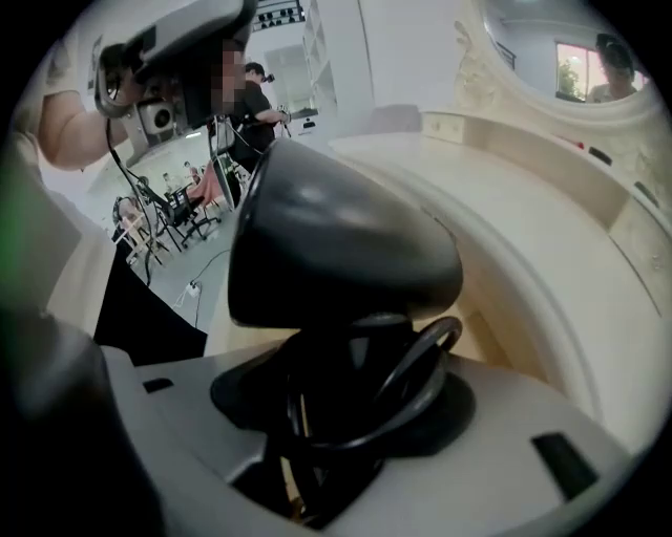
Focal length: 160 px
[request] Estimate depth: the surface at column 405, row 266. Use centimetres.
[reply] 8.1 cm
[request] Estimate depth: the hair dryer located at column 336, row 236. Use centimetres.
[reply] 6.3 cm
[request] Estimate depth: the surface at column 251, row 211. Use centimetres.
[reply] 4.9 cm
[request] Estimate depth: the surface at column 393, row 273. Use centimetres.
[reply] 7.7 cm
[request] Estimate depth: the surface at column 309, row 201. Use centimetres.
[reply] 5.9 cm
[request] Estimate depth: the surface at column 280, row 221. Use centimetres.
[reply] 5.3 cm
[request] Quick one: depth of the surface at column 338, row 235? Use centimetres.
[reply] 6.4 cm
